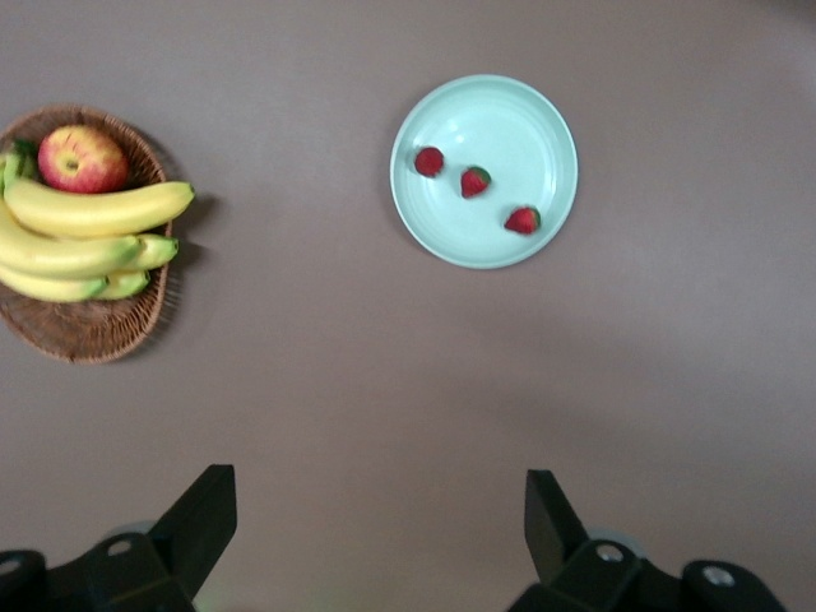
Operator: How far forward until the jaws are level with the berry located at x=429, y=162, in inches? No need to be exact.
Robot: Around 15 in.
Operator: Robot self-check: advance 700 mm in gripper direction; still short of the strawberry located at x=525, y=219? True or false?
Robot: False.
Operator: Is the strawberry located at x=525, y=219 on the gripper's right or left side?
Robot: Right.
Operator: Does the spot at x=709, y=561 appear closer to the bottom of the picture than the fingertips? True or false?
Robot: True.
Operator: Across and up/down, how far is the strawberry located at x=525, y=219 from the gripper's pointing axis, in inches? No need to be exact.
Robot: 5 in to the right, 5 in up.
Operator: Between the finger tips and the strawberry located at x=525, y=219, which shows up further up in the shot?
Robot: The strawberry located at x=525, y=219.
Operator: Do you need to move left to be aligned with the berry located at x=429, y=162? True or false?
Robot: False.
